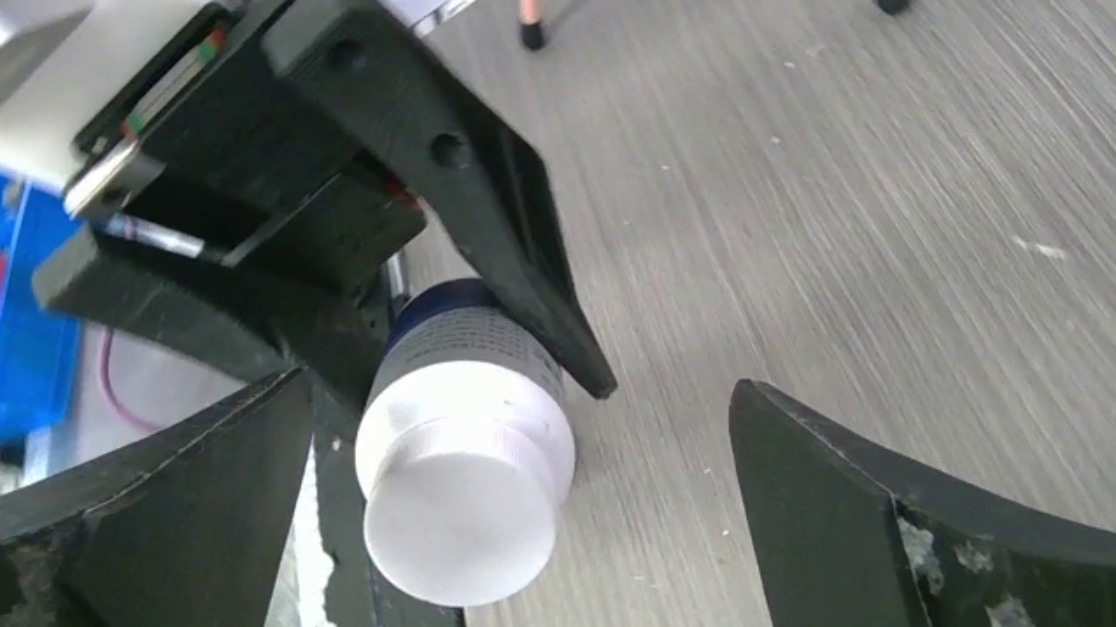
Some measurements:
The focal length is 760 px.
- depth reading for the white pill bottle at (x=466, y=450): 5.8 inches
- physical length of the white pill bottle at (x=466, y=450): 2.7 inches
- object width the white pill bottle at (x=466, y=450): 1.9 inches
